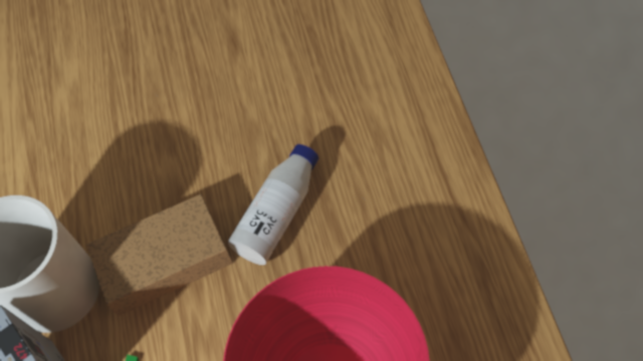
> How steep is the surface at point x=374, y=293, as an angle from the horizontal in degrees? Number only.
81
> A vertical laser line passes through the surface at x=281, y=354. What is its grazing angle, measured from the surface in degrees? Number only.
49
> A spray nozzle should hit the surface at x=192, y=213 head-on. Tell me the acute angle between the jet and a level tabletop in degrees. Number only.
90
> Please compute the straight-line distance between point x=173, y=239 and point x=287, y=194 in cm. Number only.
12.6
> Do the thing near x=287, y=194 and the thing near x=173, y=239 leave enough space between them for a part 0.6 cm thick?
No
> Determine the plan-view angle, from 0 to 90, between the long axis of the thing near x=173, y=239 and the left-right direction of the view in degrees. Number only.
26
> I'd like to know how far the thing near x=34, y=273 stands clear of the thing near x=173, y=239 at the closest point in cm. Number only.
0.3
